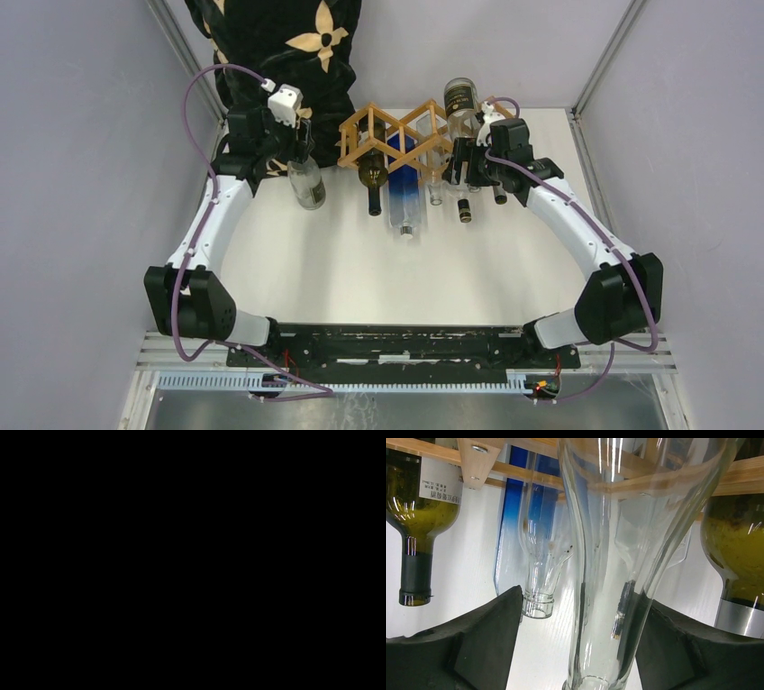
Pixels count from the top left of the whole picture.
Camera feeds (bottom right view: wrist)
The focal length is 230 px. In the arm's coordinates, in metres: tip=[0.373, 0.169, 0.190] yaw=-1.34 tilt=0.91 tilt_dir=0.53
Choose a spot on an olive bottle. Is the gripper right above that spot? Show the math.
Olive bottle: at (753, 558)
Where the gripper would land: (620, 572)
Offset right in the image ≈ 0.102 m
Offset up in the image ≈ 0.021 m
Image right, in the arm's axes = (cos(yaw), sin(yaw)) = (cos(-1.34), sin(-1.34)) = (0.229, -0.973)
Image up, in the arm's axes = (-sin(yaw), cos(yaw)) = (0.973, 0.229)
Move = offset right × image right + offset up × image up = 0.102 × (0.229, -0.973) + 0.021 × (0.973, 0.229) = (0.044, -0.094) m
New position = tip + move = (0.373, 0.169) + (0.044, -0.094) = (0.417, 0.075) m
Length of the move = √(0.044² + (-0.094)²) = 0.104 m
Lined up (within 0.02 m)? 0.104 ≥ 0.02, so no
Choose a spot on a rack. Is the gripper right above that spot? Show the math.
Rack: at (758, 474)
Where the gripper would land: (620, 572)
Offset right in the image ≈ 0.089 m
Offset up in the image ≈ 0.053 m
Image right, in the arm's axes = (cos(yaw), sin(yaw)) = (cos(-1.34), sin(-1.34)) = (0.229, -0.973)
Image up, in the arm's axes = (-sin(yaw), cos(yaw)) = (0.973, 0.229)
Move = offset right × image right + offset up × image up = 0.089 × (0.229, -0.973) + 0.053 × (0.973, 0.229) = (0.072, -0.074) m
New position = tip + move = (0.373, 0.169) + (0.072, -0.074) = (0.445, 0.095) m
Length of the move = √(0.072² + (-0.074)²) = 0.103 m
Lined up (within 0.02 m)? 0.103 ≥ 0.02, so no
